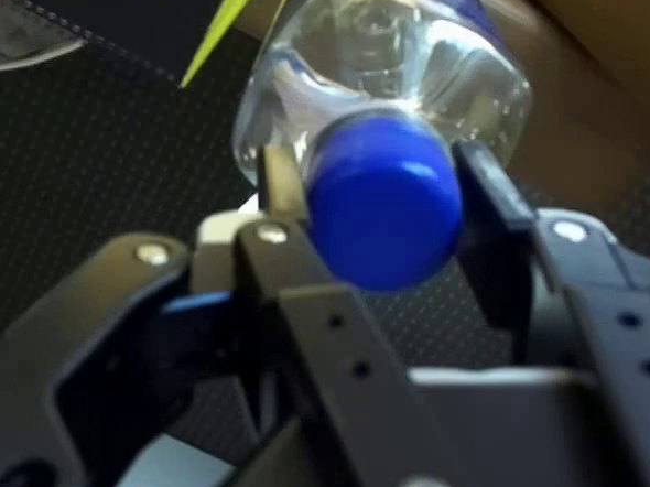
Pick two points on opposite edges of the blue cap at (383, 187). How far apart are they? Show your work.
Physical span: about 3.8 cm
Endpoints: (378, 112), (391, 291)
Span in pixels = sqrt((391 - 378)^2 + (291 - 112)^2) = 179 px
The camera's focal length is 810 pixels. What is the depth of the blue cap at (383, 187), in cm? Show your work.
Distance = focal length * physical span / span in pixels = 810 * 3.8 / 179 = 17.2 cm
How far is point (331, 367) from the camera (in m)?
0.090
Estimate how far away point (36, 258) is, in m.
1.500
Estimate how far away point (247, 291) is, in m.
0.118
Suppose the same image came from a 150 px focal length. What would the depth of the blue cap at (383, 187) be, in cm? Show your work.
Distance = focal length * physical span / span in pixels = 150 * 3.8 / 179 = 3.2 cm
